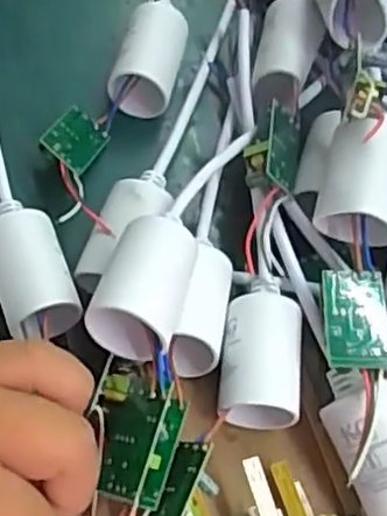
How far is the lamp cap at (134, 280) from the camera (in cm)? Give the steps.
Edge pixels: (176, 219), (116, 357)
Actual size ≈ 5.2 cm
Size in pixels = sqrt((176 - 116)^2 + (357 - 219)^2) = 150 px
Focal length ≈ 740 px
Distance from the camera = focal length * actual size / size in pixels = 740 * 5.2 / 150 = 25.7 cm
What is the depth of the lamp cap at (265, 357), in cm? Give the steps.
Edge pixels: (261, 284), (258, 431)
Actual size ≈ 5.3 cm
Size in pixels = sqrt((261 - 258)^2 + (431 - 284)^2) = 147 px
Distance from the camera = focal length * actual size / size in pixels = 740 * 5.3 / 147 = 26.7 cm
